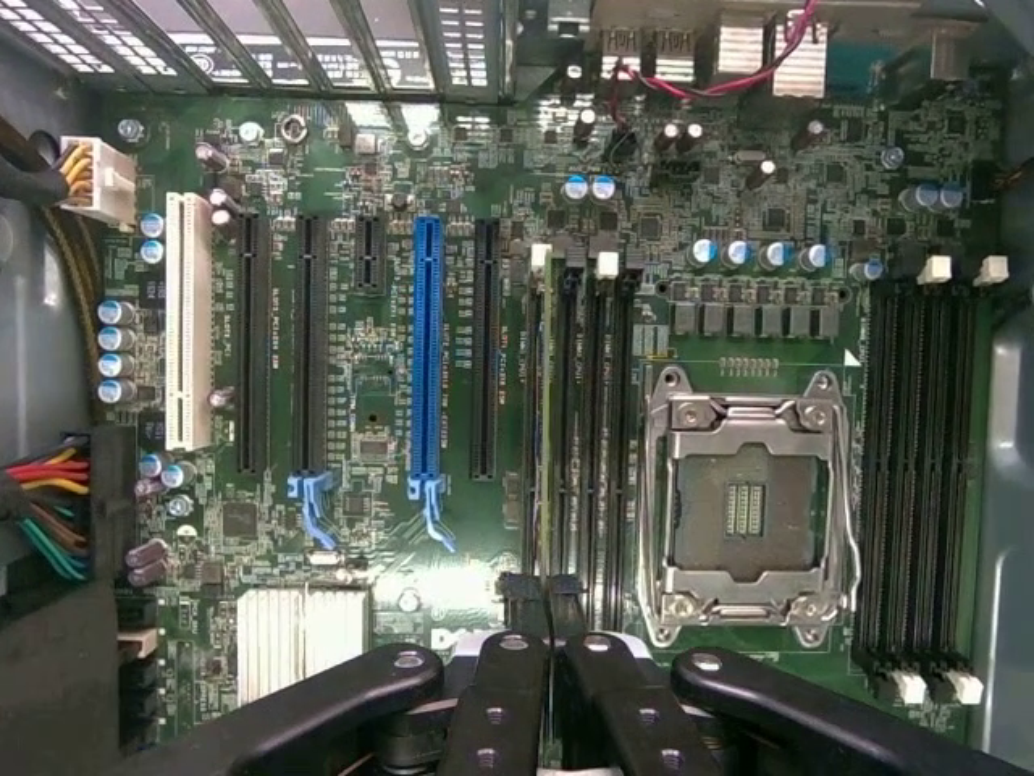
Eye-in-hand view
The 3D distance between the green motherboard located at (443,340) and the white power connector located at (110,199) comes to 119 millimeters.
